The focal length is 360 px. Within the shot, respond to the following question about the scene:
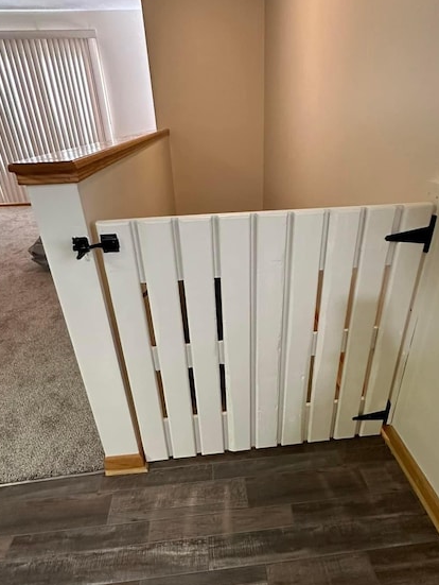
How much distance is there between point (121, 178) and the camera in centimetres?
165

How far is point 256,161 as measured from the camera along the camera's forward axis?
12.5ft

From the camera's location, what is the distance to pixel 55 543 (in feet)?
3.92

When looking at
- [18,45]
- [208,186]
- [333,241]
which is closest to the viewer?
[333,241]

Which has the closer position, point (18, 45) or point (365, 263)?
point (365, 263)

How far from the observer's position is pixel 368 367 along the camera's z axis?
1.36 meters

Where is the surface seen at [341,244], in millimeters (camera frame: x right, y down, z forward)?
(376, -139, 1091)

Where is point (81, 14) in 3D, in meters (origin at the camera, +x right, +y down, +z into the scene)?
(-1.85, -3.72, 5.35)

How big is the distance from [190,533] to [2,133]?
21.1 feet

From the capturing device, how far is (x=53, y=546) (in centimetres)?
119

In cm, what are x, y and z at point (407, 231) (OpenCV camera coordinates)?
(58, -18, 110)

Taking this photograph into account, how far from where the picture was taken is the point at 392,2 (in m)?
1.27

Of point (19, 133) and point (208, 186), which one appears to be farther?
point (19, 133)

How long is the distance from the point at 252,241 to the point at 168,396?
65 cm

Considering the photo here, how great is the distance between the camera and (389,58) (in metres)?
1.31

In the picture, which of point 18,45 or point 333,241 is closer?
point 333,241

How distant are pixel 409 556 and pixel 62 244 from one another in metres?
1.44

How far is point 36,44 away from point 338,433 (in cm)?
631

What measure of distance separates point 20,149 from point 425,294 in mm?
6410

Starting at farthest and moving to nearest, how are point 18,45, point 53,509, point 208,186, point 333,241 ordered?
point 18,45
point 208,186
point 53,509
point 333,241

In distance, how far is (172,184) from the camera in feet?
12.3

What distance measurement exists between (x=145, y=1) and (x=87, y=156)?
2.99 m

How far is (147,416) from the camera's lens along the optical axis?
4.40 ft
